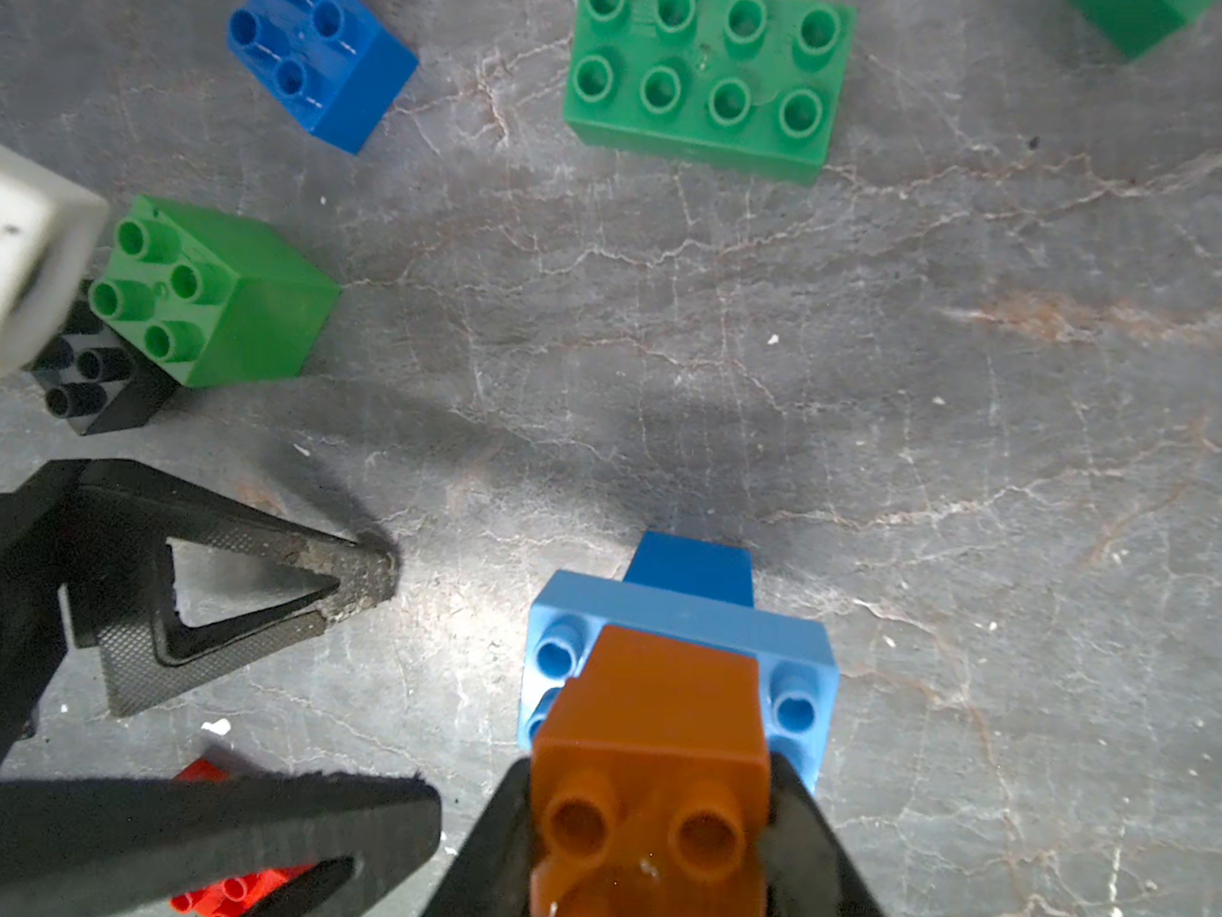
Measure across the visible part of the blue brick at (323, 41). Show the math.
True span ≈ 3.1 cm
Opposite edges: (271, 93), (362, 4)
Span in the image = sqrt((362 - 271)^2 + (93 - 4)^2) = 127 px
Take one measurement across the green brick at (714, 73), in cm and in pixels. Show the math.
True span ≈ 6.3 cm
Opposite edges: (572, 47), (839, 97)
Span in the image = sqrt((839 - 572)^2 + (97 - 47)^2) = 272 px
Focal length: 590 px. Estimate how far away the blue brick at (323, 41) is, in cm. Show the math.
Depth = focal length * true span / span in the image = 590 * 3.1 / 127 = 14.4 cm
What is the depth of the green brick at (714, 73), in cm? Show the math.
Depth = focal length * true span / span in the image = 590 * 6.3 / 272 = 13.7 cm
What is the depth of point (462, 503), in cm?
18.5
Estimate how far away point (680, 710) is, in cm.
8.8
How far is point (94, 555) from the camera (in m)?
0.153
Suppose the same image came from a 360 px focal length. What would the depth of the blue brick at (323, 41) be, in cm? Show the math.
Depth = focal length * true span / span in the image = 360 * 3.1 / 127 = 8.8 cm
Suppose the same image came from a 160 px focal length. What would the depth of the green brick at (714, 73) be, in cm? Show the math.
Depth = focal length * true span / span in the image = 160 * 6.3 / 272 = 3.7 cm
